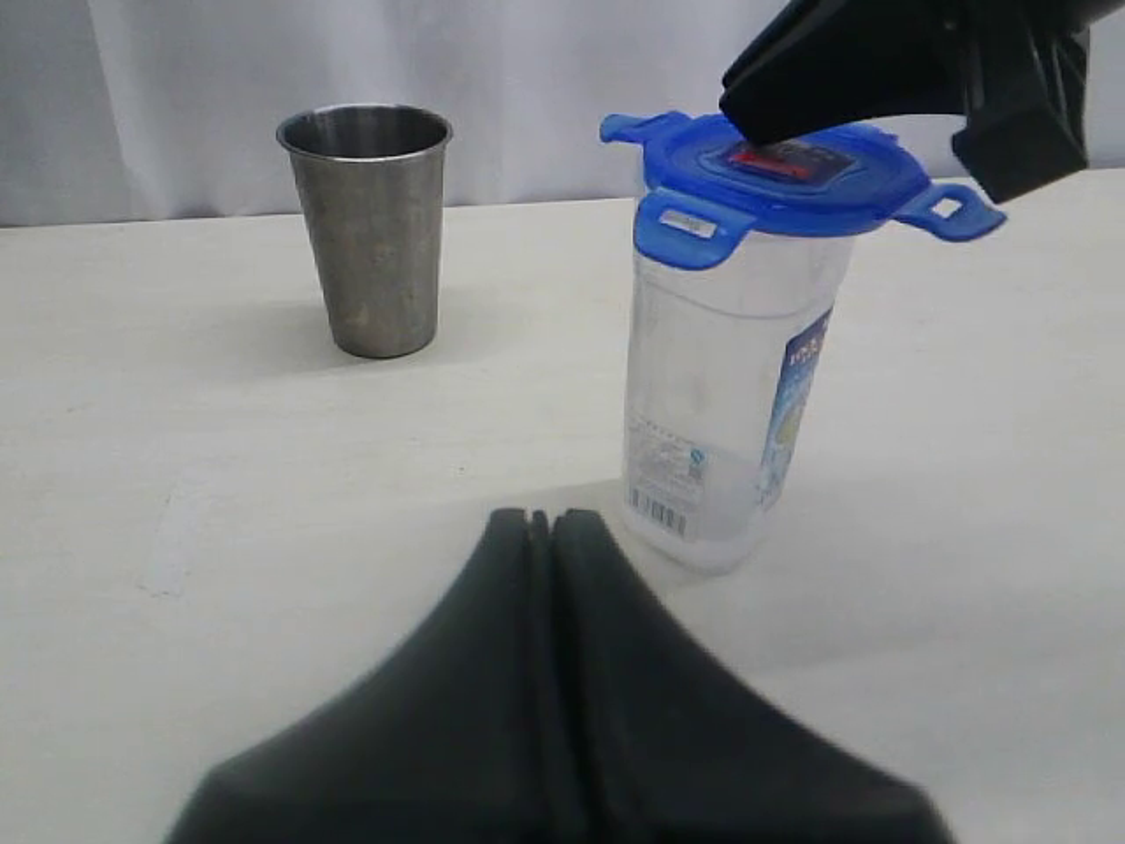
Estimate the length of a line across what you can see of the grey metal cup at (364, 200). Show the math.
True size ≈ 14.1 cm
Edges: (364, 106), (364, 356)
Size in the image = 356 - 106 = 250 px
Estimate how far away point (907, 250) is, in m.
0.652
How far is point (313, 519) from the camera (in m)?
0.394
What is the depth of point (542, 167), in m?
0.692
